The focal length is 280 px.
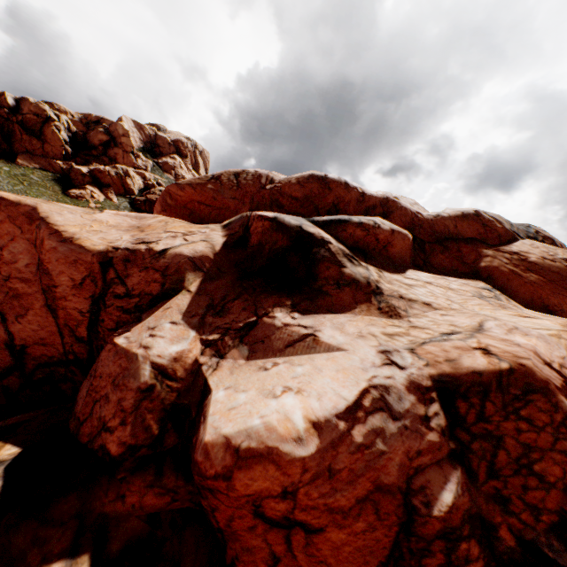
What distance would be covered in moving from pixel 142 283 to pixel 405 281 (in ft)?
45.4

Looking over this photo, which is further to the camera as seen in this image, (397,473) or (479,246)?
(479,246)

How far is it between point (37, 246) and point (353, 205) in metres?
19.5

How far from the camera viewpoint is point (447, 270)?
1930 cm

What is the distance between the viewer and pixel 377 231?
18.0 meters

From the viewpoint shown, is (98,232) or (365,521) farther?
(98,232)

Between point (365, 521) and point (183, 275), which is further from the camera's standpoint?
point (183, 275)

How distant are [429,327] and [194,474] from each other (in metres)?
9.73

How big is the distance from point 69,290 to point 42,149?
56.7 meters

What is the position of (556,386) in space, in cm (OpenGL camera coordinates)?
(779, -294, -808)

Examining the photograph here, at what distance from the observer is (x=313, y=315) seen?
12.8 metres

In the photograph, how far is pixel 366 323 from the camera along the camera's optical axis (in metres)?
12.2

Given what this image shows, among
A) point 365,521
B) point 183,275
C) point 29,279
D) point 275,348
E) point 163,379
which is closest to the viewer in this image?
point 365,521

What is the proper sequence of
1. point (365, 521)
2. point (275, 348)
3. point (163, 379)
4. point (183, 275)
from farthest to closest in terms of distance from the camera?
point (183, 275)
point (275, 348)
point (163, 379)
point (365, 521)

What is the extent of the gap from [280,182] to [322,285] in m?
12.2

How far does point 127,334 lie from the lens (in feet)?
37.6

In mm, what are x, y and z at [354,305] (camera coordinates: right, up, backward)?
(3365, -1024, -13375)

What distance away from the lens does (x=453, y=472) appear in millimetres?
7234

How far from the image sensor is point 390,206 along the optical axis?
69.8 ft

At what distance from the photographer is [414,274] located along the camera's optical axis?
17.1 metres

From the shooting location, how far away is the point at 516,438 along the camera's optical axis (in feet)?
24.5

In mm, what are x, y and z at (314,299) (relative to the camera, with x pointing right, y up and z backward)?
(1485, -796, -13773)

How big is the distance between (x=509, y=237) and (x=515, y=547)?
21.6 m
